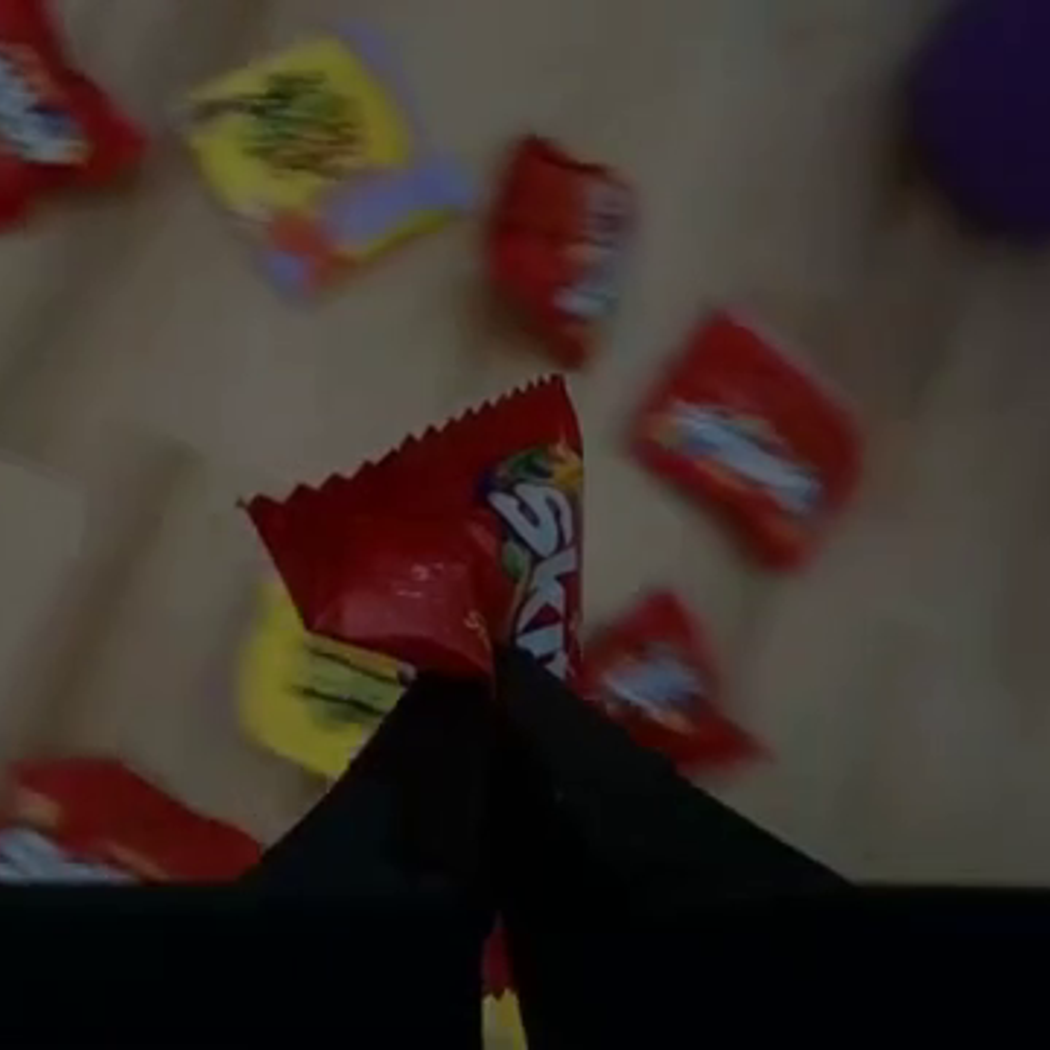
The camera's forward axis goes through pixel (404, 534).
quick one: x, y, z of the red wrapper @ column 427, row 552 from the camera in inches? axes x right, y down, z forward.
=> (0.1, 0.1, 3.9)
